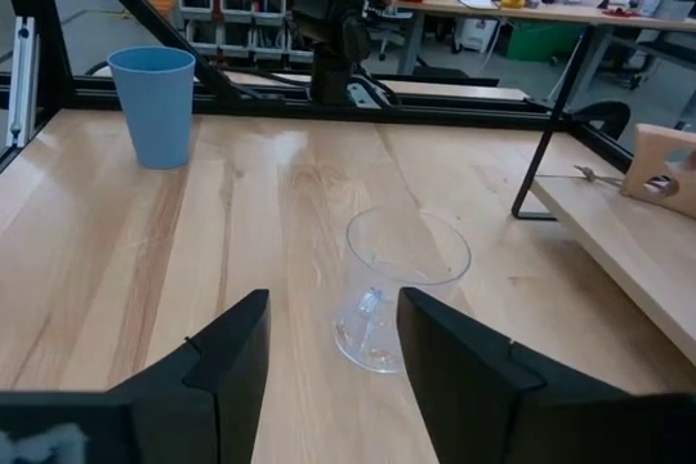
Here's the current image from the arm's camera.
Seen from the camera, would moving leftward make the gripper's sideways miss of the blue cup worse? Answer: no
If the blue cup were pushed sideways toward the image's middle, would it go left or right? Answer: right
